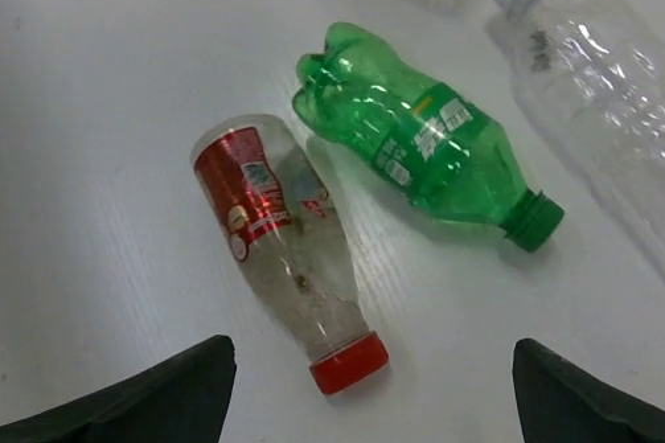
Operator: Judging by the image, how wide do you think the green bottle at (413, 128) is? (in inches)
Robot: 2.2 in.
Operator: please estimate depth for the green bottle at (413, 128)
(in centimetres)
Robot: 25.7 cm.
